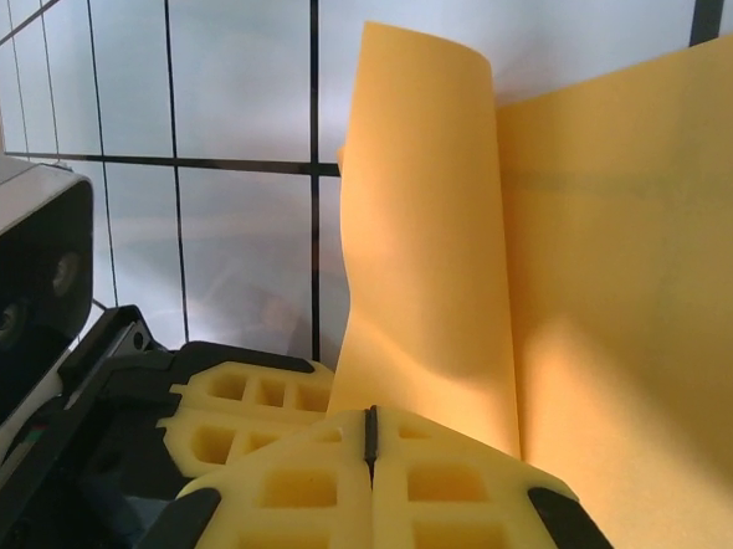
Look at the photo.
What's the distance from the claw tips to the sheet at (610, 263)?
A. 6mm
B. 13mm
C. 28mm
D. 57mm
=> D
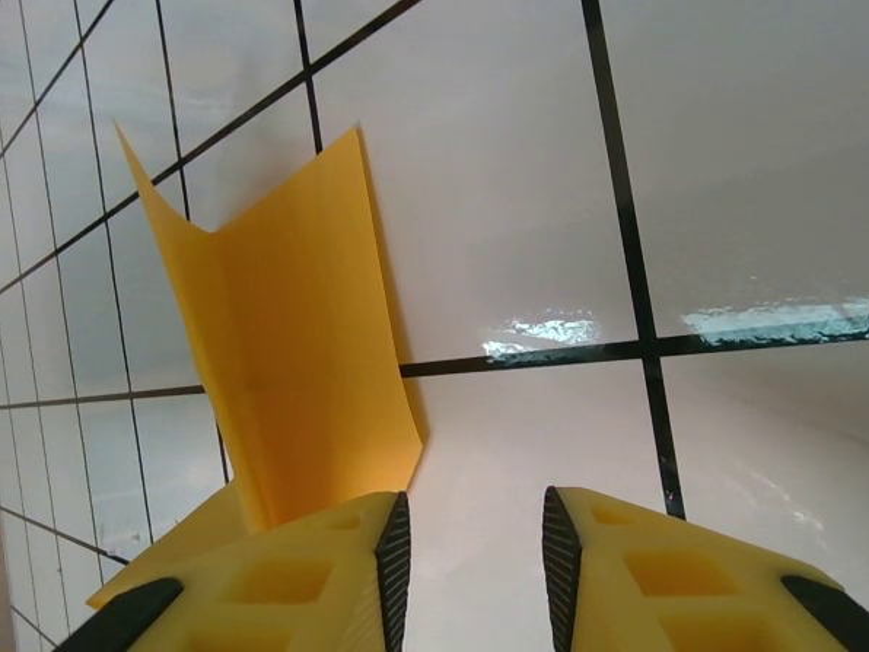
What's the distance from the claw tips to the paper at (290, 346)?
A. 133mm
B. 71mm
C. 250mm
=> A
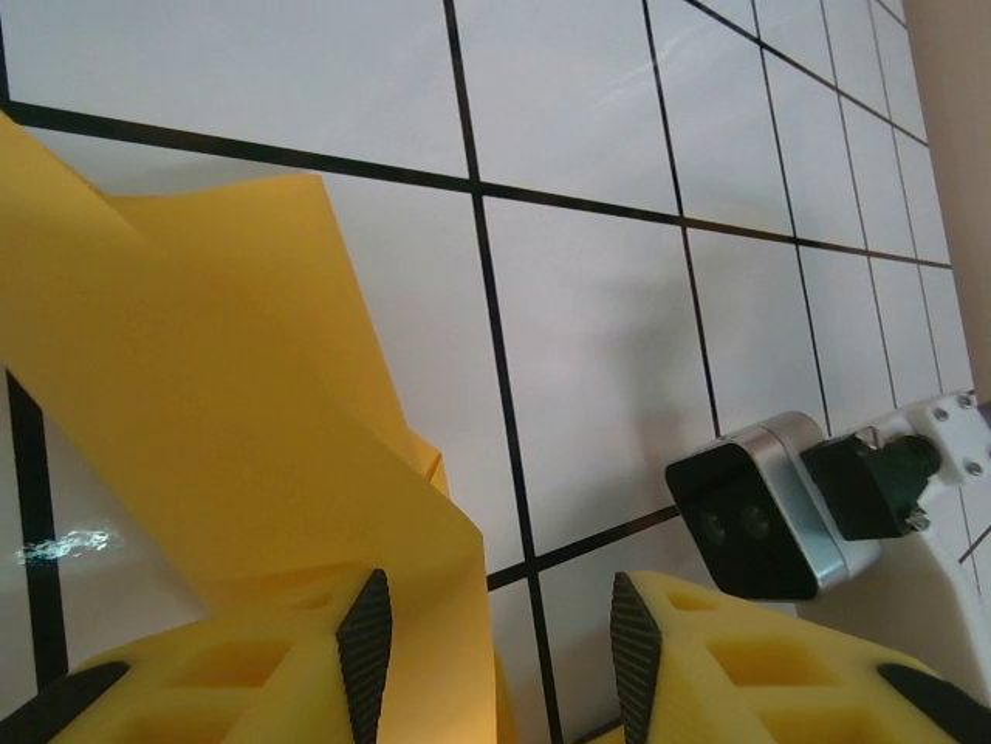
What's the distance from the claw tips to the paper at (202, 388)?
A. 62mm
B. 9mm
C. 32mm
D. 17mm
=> A
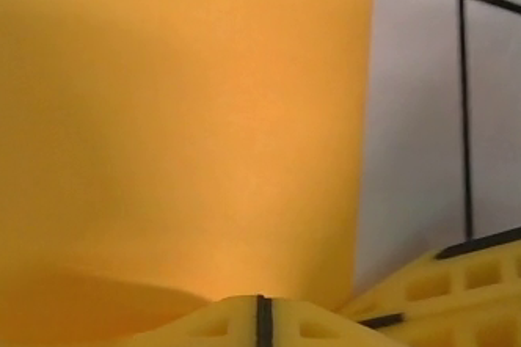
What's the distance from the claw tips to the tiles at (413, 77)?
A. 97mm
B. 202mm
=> A
